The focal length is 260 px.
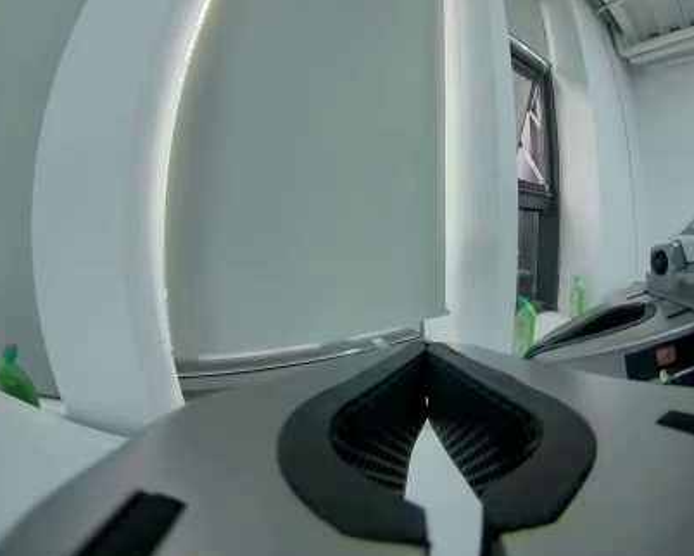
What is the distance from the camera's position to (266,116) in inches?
20.77

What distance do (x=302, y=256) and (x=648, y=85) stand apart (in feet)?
9.543

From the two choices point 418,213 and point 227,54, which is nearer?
point 227,54

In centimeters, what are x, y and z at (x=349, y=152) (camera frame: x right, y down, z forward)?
(-0.5, -30.5, 60.3)

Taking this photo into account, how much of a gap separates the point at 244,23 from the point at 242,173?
0.368m

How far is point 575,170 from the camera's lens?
864 mm

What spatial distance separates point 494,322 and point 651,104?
250.2 cm

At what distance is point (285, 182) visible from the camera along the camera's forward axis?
22.74 inches

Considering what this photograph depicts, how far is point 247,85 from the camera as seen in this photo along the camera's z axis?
49.6cm

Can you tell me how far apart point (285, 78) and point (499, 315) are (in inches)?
32.38

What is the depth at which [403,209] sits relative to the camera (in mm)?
680

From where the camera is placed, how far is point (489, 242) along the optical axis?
2.030ft

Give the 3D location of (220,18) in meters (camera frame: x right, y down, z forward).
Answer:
(-0.345, -0.562, 0.426)

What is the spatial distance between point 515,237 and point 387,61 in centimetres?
62.3

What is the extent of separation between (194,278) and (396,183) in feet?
1.743

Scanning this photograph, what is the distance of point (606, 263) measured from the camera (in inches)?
35.34

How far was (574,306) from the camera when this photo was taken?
951 mm

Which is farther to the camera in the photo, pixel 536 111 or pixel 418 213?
pixel 536 111

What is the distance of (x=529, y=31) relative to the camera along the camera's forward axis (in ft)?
2.279

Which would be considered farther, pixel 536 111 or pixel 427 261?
pixel 536 111

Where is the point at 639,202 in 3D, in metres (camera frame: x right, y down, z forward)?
(2.015, -0.430, 1.042)
